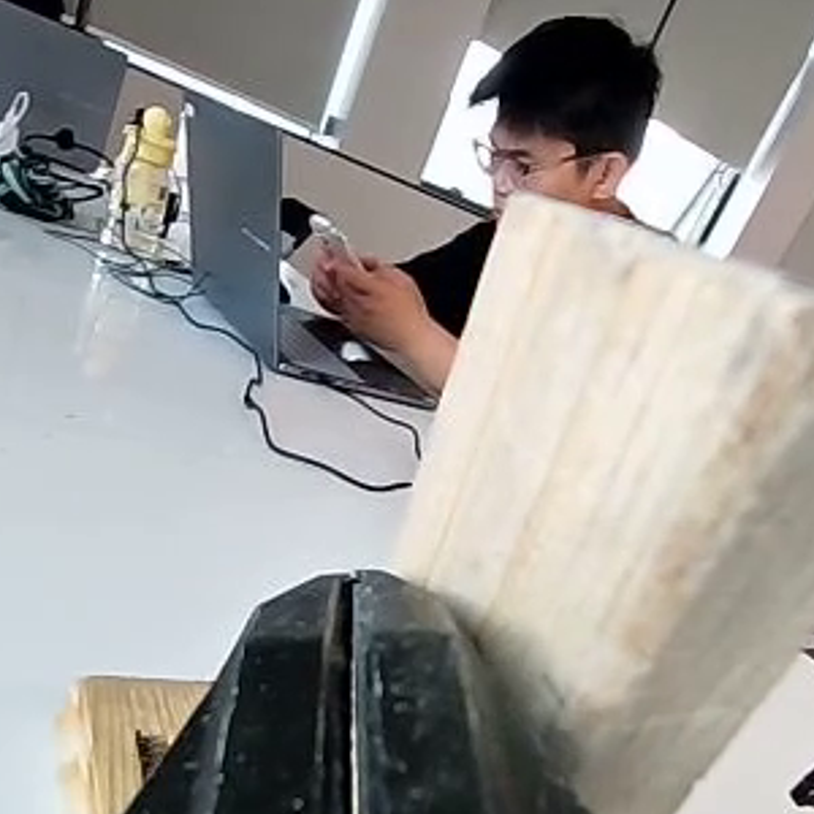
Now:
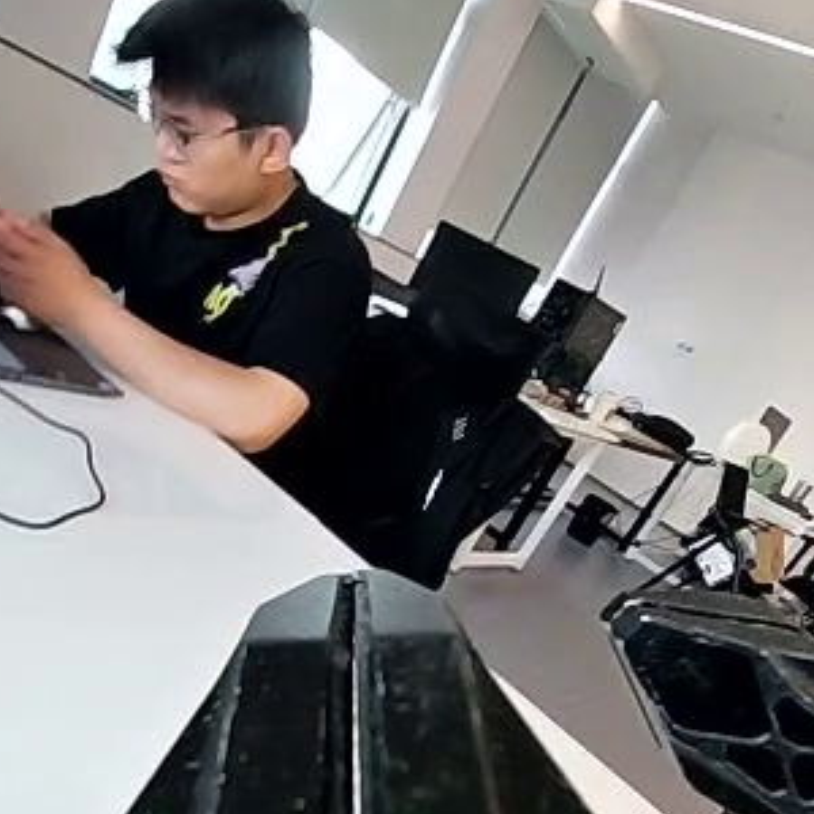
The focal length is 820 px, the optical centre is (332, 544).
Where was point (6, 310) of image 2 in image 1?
[350, 347]
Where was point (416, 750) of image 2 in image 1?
on the gripper
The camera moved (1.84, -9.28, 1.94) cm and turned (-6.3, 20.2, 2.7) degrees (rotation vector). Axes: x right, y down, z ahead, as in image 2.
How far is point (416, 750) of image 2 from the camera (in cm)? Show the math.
In image 1: it moves with the camera, so can't triangulate
Depth by eye ~ 6.4 cm
